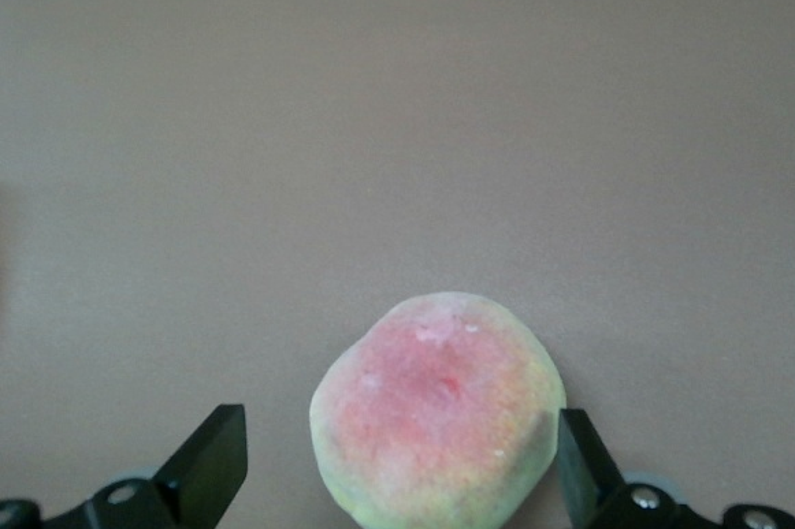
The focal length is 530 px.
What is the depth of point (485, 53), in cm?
25.9
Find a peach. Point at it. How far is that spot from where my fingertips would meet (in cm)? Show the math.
Where the fingertips would meet: at (406, 420), depth ~ 16.4 cm
Peach: at (435, 410), depth ~ 13.8 cm
Forward = object depth - fingertip depth = 13.8 - 16.4 = -2.6 cm
Right of the fingertips ~ 0.9 cm
Down from the fingertips ~ -1.2 cm
Total distance = sqrt(forward**2 + right**2 + down**2) = sqrt((-2.6)**2 + 0.9**2 + (-1.2)**2) = 3.0 cm
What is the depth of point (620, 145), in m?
0.227
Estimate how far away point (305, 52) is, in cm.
28.2
